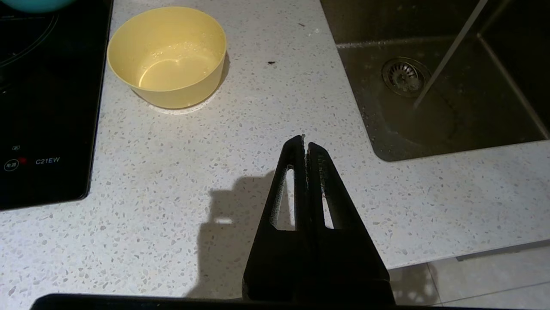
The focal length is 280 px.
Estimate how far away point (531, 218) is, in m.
0.282
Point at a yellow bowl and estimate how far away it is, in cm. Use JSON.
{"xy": [166, 44], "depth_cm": 34.6}
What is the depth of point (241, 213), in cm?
27.5
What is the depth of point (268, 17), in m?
0.387
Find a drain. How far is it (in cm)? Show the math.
Pixel: (405, 73)
Edges: (383, 65), (423, 86)
Span in the image = √((423 - 383)² + (86 - 65)²) = 45 px
Physical span ≈ 10.0 cm
Depth = focal length · physical span / span in the image = 280 · 10.0 / 45 = 62.2 cm
